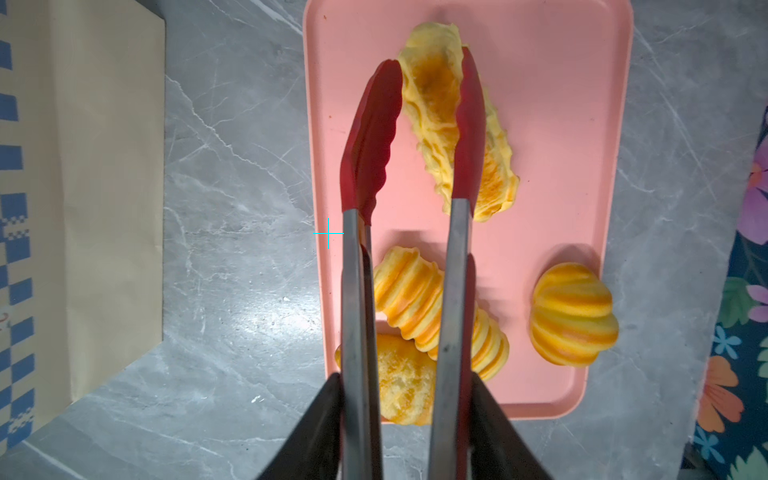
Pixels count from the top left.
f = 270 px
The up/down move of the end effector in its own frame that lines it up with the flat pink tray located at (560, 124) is 5.9 cm up.
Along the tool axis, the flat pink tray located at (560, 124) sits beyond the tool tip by 19.3 cm.
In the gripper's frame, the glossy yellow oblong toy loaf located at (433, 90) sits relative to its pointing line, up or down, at 8.5 cm up.
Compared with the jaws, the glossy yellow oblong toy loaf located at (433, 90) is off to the right.
